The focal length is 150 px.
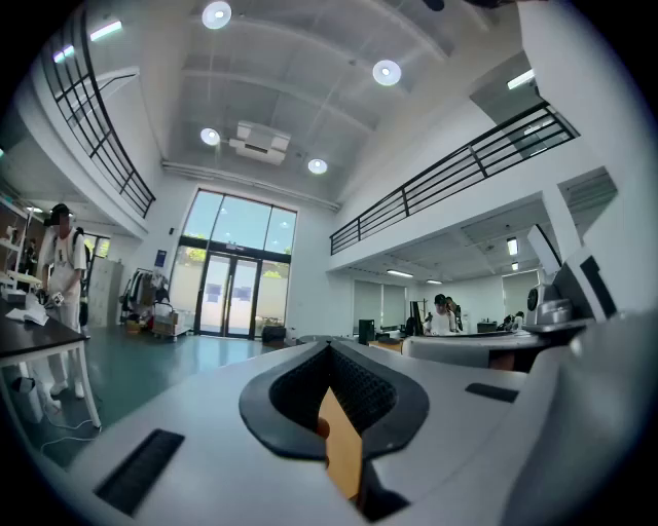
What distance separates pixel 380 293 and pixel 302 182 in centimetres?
480.6

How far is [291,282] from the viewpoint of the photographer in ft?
14.24

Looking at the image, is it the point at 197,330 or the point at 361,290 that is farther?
the point at 361,290

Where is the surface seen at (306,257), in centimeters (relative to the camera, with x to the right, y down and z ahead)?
(-60.7, -35.8, 465.8)

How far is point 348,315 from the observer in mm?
4914

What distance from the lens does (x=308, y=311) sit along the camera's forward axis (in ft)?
14.45

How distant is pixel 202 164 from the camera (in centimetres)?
330.6

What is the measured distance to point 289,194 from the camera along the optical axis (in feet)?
14.61

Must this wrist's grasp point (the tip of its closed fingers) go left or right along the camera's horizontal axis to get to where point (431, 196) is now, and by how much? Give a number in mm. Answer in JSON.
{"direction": "right", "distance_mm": 1678}

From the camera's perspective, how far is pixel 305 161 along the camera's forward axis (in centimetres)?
419.5

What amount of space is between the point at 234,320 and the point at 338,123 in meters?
5.69

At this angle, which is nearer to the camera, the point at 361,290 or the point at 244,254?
the point at 244,254

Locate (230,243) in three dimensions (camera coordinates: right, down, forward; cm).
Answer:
(-266.2, -70.2, 390.1)

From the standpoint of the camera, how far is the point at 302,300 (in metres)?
4.38

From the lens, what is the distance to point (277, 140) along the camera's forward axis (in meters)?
2.99

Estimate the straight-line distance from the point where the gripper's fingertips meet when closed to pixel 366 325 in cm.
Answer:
497.6

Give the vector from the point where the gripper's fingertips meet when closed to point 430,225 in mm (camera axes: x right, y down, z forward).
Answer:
(1498, -694, 1885)

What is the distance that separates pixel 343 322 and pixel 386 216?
3.38 m

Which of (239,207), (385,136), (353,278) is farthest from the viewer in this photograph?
(353,278)

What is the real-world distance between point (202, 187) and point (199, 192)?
16.7 centimetres

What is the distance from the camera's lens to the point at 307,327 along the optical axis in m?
4.30

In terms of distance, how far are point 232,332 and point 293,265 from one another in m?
2.47

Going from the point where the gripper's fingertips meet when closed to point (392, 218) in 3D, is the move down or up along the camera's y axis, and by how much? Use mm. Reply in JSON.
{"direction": "up", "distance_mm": 1066}

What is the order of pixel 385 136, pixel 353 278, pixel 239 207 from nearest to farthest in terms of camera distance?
pixel 385 136
pixel 239 207
pixel 353 278

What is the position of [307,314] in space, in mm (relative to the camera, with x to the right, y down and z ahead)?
(-549, 1316, 4371)

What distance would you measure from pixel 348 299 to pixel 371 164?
13.163 ft
